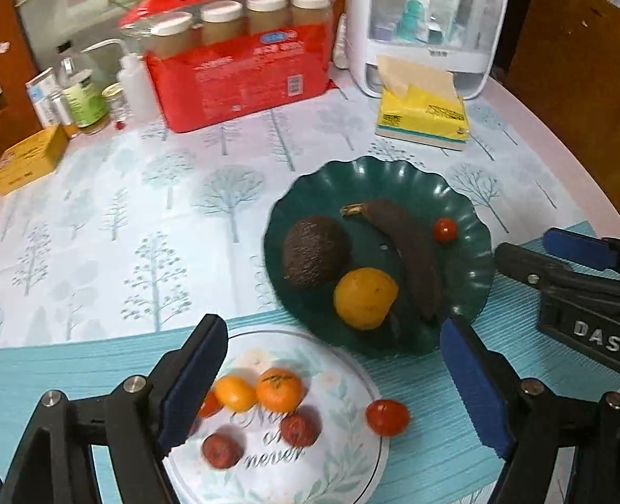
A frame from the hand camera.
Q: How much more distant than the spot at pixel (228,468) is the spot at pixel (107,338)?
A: around 7.5 centimeters
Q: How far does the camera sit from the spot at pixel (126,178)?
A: around 41.7 centimeters
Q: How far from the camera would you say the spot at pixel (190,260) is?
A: around 34.0 centimeters
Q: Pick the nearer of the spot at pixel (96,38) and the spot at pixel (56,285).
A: the spot at pixel (56,285)
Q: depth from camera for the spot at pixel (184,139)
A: around 45.8 centimeters
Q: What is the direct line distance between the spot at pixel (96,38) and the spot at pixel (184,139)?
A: around 34.6 centimeters
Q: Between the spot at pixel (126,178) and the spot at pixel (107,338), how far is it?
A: around 24.4 centimeters
